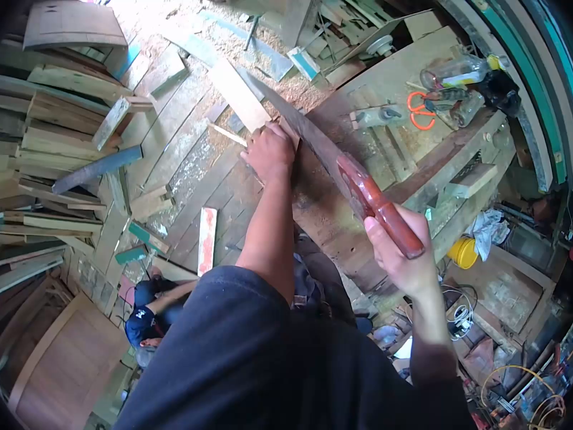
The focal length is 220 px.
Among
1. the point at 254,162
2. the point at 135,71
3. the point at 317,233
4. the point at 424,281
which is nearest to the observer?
the point at 424,281

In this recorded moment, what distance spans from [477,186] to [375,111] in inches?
14.34

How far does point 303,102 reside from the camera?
44.29 inches

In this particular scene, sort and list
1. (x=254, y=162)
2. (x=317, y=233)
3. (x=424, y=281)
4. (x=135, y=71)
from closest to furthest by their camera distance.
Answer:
(x=424, y=281) → (x=254, y=162) → (x=317, y=233) → (x=135, y=71)

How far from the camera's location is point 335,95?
0.449 meters

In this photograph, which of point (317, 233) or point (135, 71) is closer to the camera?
point (317, 233)

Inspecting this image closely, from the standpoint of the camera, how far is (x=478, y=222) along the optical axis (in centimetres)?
133.8

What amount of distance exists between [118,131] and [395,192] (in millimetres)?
1556

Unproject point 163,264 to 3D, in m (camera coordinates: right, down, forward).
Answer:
(-0.900, 0.356, 1.408)

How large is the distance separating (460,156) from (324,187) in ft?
1.188

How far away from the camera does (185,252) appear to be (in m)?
1.423

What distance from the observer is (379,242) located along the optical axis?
0.210 metres

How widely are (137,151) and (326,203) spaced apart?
133.2 cm

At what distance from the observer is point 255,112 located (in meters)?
1.140

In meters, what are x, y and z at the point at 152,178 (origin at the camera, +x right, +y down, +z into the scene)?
(-0.898, -0.245, 1.270)

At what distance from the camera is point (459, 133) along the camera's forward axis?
1.530 ft

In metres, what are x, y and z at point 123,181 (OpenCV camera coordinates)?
(-1.132, -0.240, 1.217)

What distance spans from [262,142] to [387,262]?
1.068 ft

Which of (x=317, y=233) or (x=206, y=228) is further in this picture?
(x=206, y=228)

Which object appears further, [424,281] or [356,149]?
[356,149]

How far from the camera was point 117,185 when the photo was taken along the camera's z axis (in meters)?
1.191

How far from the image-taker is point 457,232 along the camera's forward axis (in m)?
0.582

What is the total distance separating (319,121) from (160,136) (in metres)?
1.168
